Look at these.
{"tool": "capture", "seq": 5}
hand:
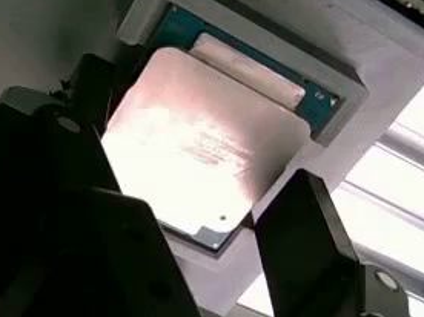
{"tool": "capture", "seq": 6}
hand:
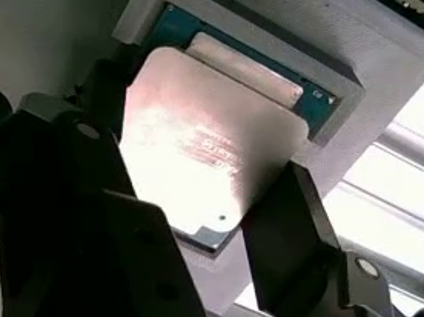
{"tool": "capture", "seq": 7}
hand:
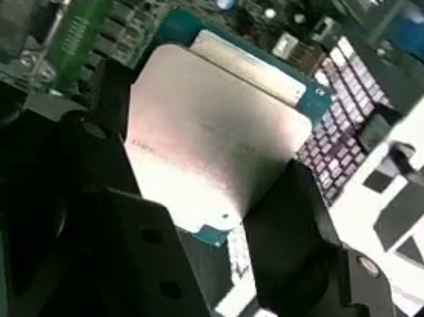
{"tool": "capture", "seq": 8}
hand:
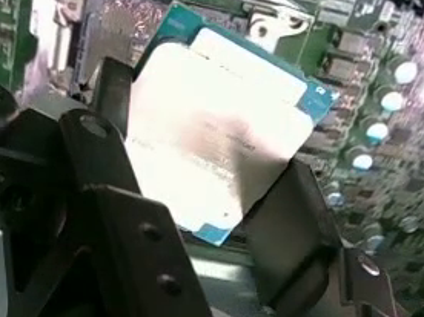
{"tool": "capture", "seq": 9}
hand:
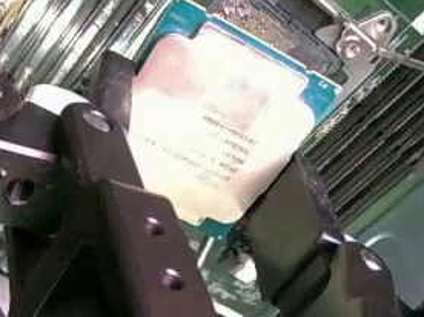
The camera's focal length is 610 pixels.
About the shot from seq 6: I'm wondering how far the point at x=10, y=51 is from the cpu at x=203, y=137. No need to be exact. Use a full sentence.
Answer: The segment joining the cpu at x=203, y=137 and the point at x=10, y=51 has a length of 5 cm.
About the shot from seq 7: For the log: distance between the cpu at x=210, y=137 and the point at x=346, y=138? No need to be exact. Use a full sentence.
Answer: Taking depth into account, the cpu at x=210, y=137 and the point at x=346, y=138 are 10 cm apart.
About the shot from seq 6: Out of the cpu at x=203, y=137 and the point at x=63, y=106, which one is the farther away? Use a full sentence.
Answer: Looking at the cpu at x=203, y=137 and the point at x=63, y=106, the one further back is the cpu at x=203, y=137.
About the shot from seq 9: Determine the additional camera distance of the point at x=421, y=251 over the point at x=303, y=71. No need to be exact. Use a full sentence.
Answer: Taking the point at x=303, y=71 as the reference, the point at x=421, y=251 is farther away by 10 cm.
